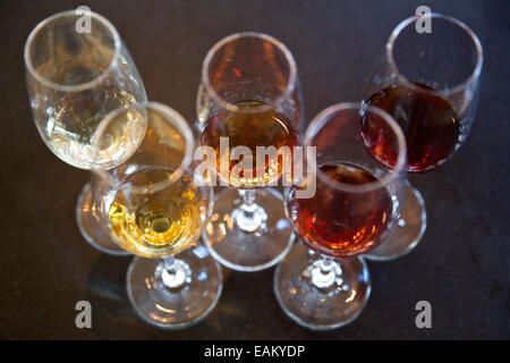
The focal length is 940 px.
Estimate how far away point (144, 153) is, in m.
0.52
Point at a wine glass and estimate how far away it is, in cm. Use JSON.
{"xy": [424, 107], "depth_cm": 50.6}
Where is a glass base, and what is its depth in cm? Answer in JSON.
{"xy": [175, 288], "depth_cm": 58.5}
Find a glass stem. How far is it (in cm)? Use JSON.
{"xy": [249, 212], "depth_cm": 60.3}
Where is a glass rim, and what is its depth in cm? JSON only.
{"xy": [170, 120], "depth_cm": 49.3}
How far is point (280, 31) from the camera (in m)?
0.63
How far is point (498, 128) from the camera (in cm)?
59.7
